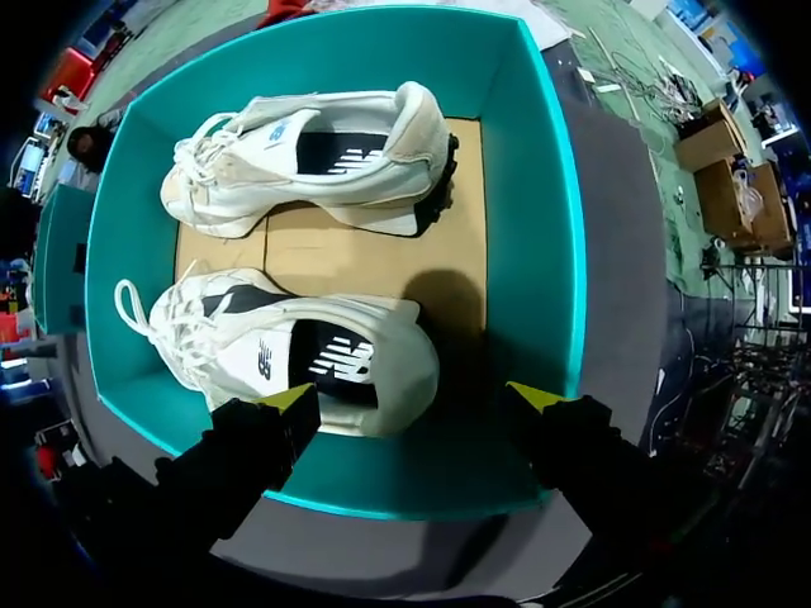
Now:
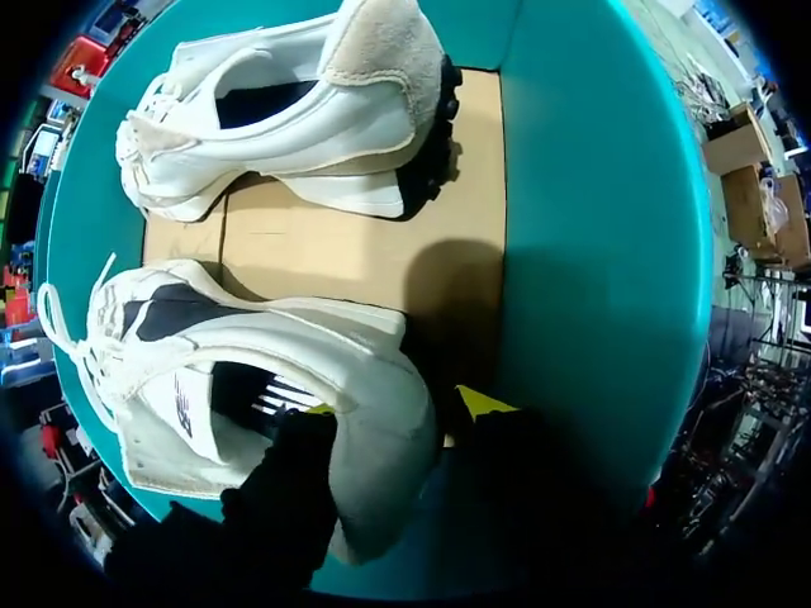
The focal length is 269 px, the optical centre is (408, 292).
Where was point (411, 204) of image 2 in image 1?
[421, 226]
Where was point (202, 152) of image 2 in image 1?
[287, 188]
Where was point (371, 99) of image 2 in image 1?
[411, 168]
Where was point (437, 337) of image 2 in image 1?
[443, 320]
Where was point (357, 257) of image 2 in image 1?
[382, 265]
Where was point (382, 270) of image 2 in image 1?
[400, 274]
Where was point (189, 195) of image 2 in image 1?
[241, 216]
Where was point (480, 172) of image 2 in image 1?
[467, 201]
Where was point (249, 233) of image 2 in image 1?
[289, 248]
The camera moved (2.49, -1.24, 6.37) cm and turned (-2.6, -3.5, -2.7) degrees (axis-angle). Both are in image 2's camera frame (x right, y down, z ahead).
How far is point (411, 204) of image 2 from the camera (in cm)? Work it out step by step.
Same point in image 1: (421, 226)
Lens distortion: small
Corrected for the turn = (421, 226) rotated by (2.6, 3.5, 2.7) degrees = (441, 214)
Disparity in x = 441 - 411 = 30 px
Pixels from centre = 441 - 408 = 33 px
Depth = (focal length * move right - pixels from centre * move ahead) / disparity = (269 * 2.49 - 33 * 6.37) / 30 = (669.81 - 210.21) / 30 = 459.6 / 30 = 15.3 cm
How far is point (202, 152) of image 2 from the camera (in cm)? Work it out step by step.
Same point in image 1: (287, 188)
Lens distortion: too large to triangulate
Depth ~ 7.5 cm
